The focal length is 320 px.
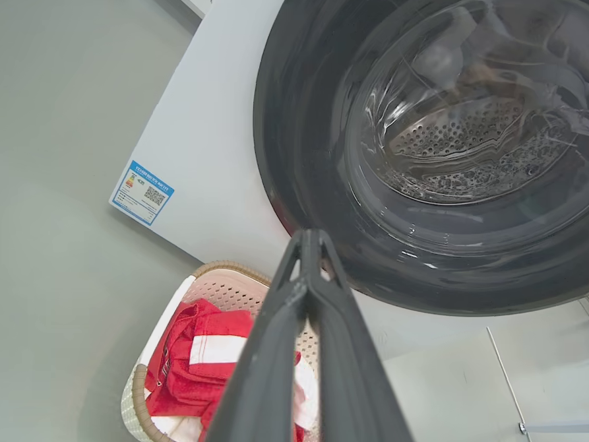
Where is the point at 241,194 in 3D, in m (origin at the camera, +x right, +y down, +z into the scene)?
(-0.074, -0.037, 0.457)

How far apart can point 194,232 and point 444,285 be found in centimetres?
39.1

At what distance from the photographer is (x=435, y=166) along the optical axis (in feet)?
1.33

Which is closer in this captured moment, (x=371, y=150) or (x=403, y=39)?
(x=403, y=39)

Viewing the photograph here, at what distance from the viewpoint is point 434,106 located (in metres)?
0.36

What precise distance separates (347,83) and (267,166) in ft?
0.42

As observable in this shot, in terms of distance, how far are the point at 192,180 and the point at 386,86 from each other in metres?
0.28

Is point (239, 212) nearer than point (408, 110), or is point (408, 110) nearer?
point (408, 110)

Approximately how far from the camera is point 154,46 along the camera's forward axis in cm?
87.2

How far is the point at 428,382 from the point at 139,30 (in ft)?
4.12

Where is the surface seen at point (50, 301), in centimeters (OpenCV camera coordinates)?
(-33.3, 11.0, 43.8)

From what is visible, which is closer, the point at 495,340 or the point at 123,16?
the point at 123,16

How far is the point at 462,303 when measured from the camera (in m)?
0.46

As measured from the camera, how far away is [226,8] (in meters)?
0.32

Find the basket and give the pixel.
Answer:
(146, 387)

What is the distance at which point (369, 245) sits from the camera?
440 mm

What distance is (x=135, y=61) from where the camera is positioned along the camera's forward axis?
0.80 metres

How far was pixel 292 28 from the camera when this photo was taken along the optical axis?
29.9 centimetres
